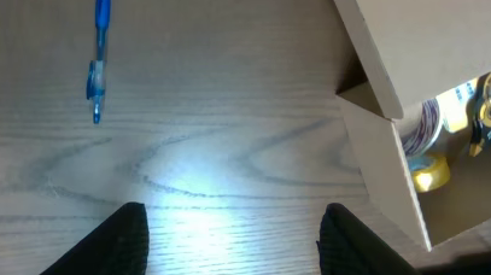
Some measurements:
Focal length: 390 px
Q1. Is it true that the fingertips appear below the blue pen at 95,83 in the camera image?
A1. Yes.

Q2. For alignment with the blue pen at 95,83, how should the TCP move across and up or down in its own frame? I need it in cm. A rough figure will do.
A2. Left 12 cm and down 8 cm.

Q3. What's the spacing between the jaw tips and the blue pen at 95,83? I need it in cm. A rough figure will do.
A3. 29 cm.

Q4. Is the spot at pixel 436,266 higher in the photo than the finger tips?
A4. No.

